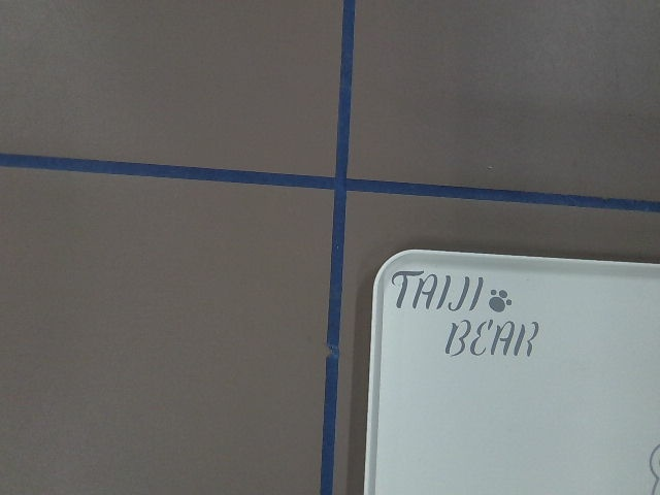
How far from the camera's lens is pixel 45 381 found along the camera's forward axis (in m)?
0.36

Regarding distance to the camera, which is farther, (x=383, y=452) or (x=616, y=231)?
(x=616, y=231)

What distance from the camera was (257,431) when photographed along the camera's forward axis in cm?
37.6

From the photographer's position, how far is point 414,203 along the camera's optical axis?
400 mm

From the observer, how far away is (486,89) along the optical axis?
412 millimetres

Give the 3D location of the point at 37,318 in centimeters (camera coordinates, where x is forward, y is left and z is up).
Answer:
(36.0, 22.0, -5.1)

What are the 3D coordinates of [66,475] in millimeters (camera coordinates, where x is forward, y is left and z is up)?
(357, 197, -169)

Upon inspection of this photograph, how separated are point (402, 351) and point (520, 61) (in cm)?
27.0

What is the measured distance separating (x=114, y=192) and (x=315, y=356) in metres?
0.20

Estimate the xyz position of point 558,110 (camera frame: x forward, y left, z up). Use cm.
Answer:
(42.0, -20.0, 12.2)

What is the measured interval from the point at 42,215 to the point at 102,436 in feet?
0.57

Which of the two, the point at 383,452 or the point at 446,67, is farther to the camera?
the point at 446,67

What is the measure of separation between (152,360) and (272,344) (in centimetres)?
9.3

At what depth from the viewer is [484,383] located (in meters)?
0.40

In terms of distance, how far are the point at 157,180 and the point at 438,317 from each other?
0.823 feet

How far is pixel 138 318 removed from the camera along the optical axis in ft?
1.21

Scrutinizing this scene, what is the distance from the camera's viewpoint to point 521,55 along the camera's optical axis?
41.8cm

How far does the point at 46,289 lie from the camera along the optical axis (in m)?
0.36

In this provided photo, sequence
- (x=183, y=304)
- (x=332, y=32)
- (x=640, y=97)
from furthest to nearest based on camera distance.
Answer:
(x=640, y=97) > (x=332, y=32) > (x=183, y=304)

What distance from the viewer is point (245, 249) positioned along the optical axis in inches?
15.01

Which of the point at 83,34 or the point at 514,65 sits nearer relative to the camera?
the point at 83,34

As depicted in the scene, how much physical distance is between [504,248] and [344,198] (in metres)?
0.14

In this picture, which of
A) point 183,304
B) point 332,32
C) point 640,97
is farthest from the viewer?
point 640,97
